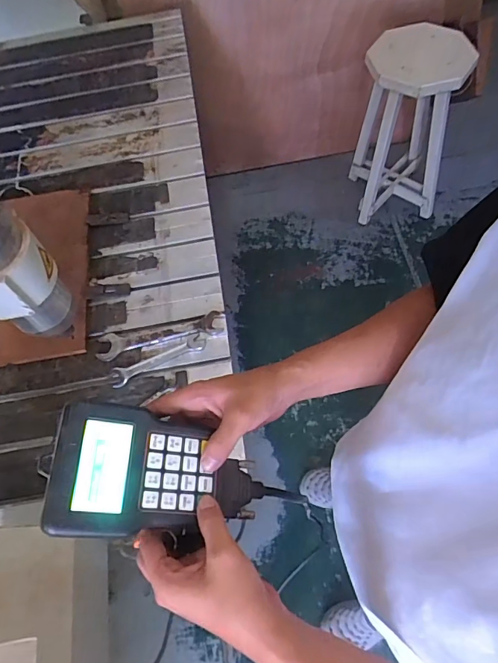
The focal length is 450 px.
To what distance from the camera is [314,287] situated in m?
1.808

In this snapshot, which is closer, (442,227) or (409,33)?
(409,33)

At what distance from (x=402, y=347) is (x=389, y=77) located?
4.045 feet

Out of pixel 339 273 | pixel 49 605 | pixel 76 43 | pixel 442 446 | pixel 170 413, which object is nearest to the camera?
pixel 442 446

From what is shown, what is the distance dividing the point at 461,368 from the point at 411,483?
0.358 ft

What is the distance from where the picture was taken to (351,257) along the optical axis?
1858 mm

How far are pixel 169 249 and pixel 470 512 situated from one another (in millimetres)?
838

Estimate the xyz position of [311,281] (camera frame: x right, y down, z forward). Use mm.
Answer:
(251, -200, 1828)

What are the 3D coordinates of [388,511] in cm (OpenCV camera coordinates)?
(12.4, 16.0, 40.4)

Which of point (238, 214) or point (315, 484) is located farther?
point (238, 214)

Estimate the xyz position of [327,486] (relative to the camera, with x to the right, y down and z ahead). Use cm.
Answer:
(24.5, 48.2, 141.3)

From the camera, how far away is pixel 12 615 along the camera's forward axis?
0.621 m

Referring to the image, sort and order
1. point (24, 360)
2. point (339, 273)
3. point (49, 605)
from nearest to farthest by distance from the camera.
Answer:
point (49, 605) → point (24, 360) → point (339, 273)

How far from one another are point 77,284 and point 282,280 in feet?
3.213

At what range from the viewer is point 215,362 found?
0.879 metres

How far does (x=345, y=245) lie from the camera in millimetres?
1879

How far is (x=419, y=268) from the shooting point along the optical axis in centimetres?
179.1

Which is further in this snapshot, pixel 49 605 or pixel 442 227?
pixel 442 227

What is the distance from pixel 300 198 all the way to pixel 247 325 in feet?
2.217

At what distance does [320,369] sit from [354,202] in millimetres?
1731

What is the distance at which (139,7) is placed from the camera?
166.4 centimetres

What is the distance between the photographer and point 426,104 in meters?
1.818

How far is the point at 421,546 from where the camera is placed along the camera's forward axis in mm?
345
